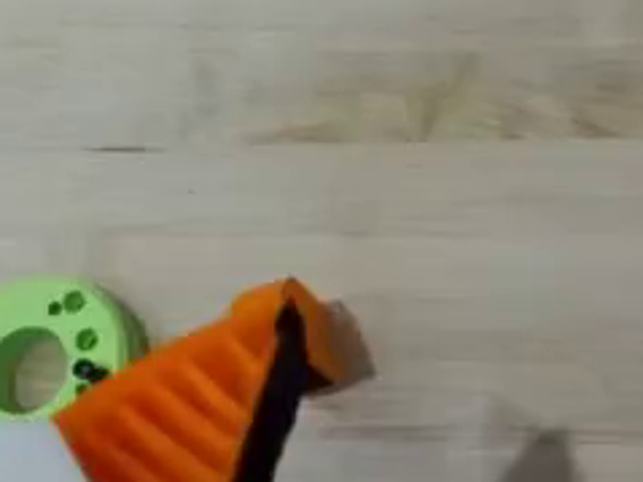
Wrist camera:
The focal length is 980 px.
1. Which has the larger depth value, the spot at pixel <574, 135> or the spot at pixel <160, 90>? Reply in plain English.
That would be the spot at pixel <160, 90>.
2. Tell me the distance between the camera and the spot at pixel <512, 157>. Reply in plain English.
I'd say 44 cm.
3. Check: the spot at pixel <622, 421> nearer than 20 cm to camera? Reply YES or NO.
NO
